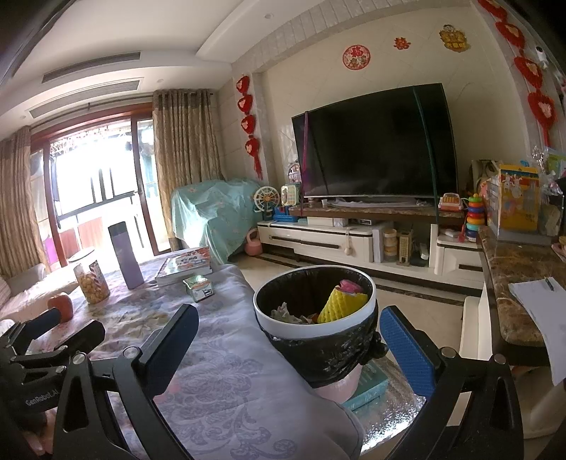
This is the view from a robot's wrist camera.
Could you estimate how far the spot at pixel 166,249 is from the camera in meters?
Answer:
2.42
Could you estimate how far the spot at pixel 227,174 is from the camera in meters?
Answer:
2.72
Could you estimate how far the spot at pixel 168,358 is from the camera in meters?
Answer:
0.07
